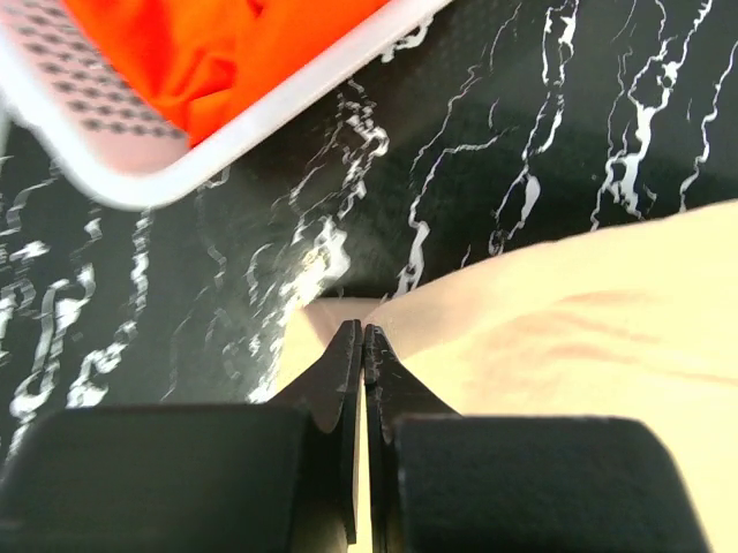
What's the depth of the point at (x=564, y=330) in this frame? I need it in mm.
295 mm
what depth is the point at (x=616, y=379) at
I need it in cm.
29.4 cm
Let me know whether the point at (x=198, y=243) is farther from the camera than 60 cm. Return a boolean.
False
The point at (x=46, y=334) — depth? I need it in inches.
12.2 in
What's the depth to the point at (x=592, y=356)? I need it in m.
0.294 m
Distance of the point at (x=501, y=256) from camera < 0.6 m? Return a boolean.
True
